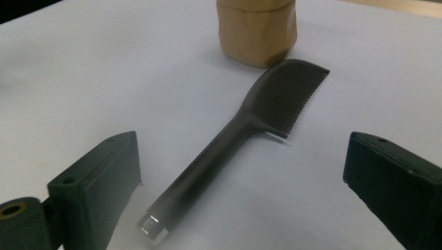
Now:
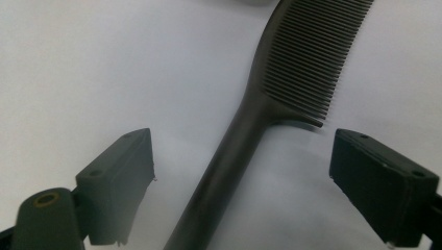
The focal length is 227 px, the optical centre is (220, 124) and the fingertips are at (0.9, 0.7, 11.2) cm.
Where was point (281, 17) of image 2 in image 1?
[267, 76]
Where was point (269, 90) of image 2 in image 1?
[255, 111]
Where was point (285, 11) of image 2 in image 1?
[270, 74]
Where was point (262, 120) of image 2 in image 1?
[244, 131]
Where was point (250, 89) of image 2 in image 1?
[242, 109]
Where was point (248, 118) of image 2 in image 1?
[234, 128]
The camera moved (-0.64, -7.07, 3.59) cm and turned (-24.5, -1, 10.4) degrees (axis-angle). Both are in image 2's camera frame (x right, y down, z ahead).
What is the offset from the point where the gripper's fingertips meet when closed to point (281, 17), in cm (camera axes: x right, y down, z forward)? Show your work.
In image 1: (267, 76)
Lens distortion: small
Without the rotation = (267, 76) rotated by (24.5, 1, -10.4) degrees = (260, -55)
Disparity in y = -55 - 17 = -72 px
Pixels from centre = -55 - 124 = -179 px
Depth = (focal length · move down - pixels from centre · move ahead) / disparity = (227 · (-7.07) - (-179) · 3.59) / (-72) = (-1604.89 - (-642.61)) / (-72) = -962.28 / (-72) = 13.4 cm
Right of the camera = (x - centre x) · depth / focal length = (281 - 220) · 13.4 / 227 = 3.6 cm
Down from the camera = (y - centre y) · depth / focal length = (17 - 124) · 13.4 / 227 = -6.3 cm
Offset = (right, down, depth) - fingertips = (3.6, -6.3, 13.4) - (0.9, 0.7, 11.2) = (2.7, -7.0, 2.2) cm
Between the fingers? no
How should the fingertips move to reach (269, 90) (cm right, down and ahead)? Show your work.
In image 1: (255, 111)
Lens distortion: small
Without the rotation = (255, 111) rotated by (24.5, 1, -10.4) degrees = (251, -3)
Disparity in y = -3 - 90 = -93 px
Pixels from centre = -3 - 124 = -127 px
Depth = (focal length · move down - pixels from centre · move ahead) / disparity = (227 · (-7.07) - (-127) · 3.59) / (-93) = (-1604.89 - (-455.93)) / (-93) = -1148.96 / (-93) = 12.4 cm
Right of the camera = (x - centre x) · depth / focal length = (269 - 220) · 12.4 / 227 = 2.7 cm
Down from the camera = (y - centre y) · depth / focal length = (90 - 124) · 12.4 / 227 = -1.9 cm
Offset = (right, down, depth) - fingertips = (2.7, -1.9, 12.4) - (0.9, 0.7, 11.2) = (1.8, -2.6, 1.2) cm
Between the fingers? no
